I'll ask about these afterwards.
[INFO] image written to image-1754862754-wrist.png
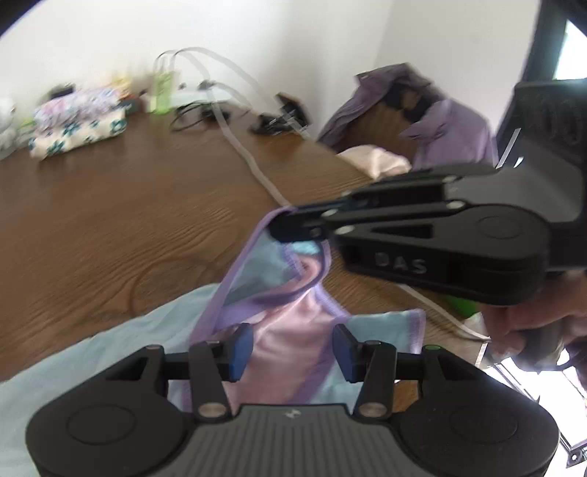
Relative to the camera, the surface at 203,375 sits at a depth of 0.076 meters.
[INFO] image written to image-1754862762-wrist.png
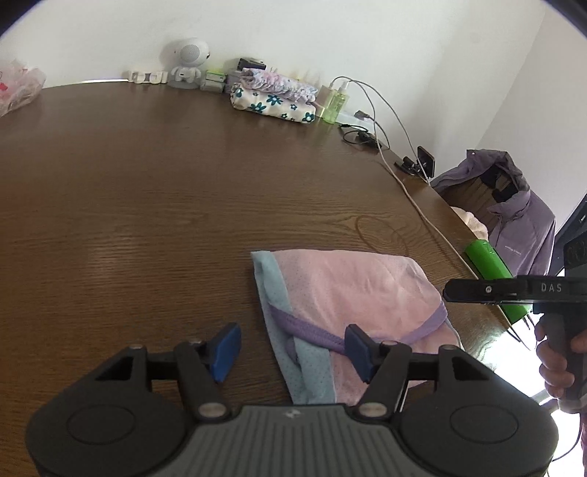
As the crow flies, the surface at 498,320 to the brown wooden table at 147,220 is 0.447 meters.
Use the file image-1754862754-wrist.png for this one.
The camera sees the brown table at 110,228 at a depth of 0.215 meters.
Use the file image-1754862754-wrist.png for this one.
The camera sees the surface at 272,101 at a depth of 0.785 meters.
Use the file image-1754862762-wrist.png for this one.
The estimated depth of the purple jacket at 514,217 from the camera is 0.681 meters.
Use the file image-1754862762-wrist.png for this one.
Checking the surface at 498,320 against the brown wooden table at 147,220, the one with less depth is the brown wooden table at 147,220.
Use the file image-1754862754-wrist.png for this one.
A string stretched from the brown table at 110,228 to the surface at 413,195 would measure 0.252 meters.
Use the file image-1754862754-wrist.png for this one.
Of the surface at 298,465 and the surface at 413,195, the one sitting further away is the surface at 413,195.
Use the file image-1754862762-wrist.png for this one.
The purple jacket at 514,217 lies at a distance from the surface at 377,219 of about 0.716 meters.
